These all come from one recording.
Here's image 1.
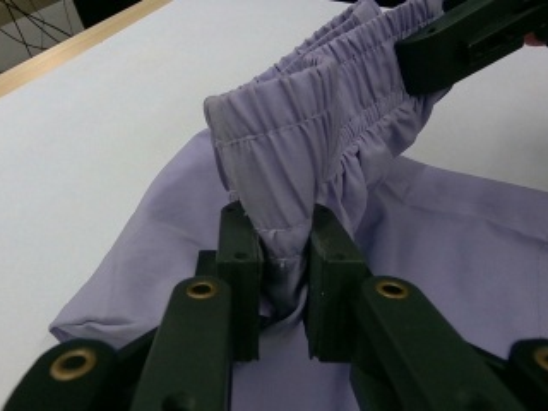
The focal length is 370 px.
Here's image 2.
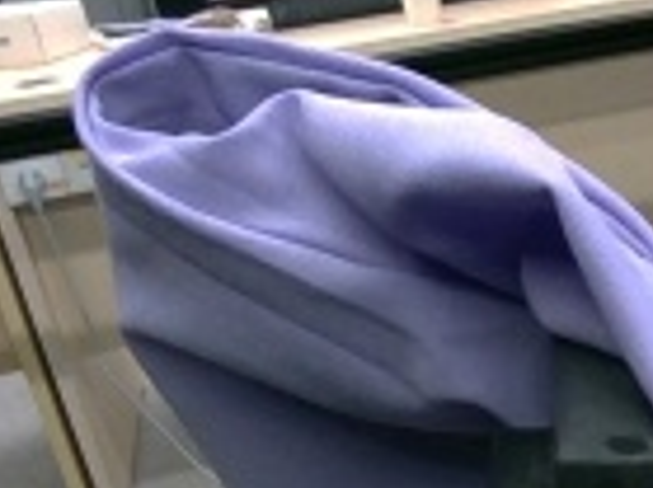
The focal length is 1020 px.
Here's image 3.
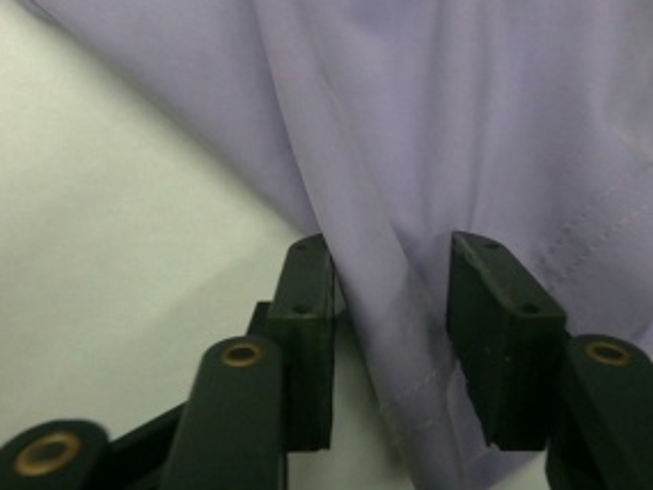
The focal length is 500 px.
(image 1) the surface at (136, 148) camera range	280 mm
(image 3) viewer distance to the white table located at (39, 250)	114 mm
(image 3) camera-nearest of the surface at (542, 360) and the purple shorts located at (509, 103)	the surface at (542, 360)
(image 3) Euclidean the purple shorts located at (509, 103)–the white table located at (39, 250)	113 mm
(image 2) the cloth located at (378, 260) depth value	114 mm
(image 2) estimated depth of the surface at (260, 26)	1825 mm
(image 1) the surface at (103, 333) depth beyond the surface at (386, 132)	35 mm
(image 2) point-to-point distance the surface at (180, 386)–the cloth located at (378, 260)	43 mm
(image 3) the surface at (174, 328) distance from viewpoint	111 mm
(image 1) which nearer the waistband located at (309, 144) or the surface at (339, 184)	the waistband located at (309, 144)
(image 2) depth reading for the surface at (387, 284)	112 mm
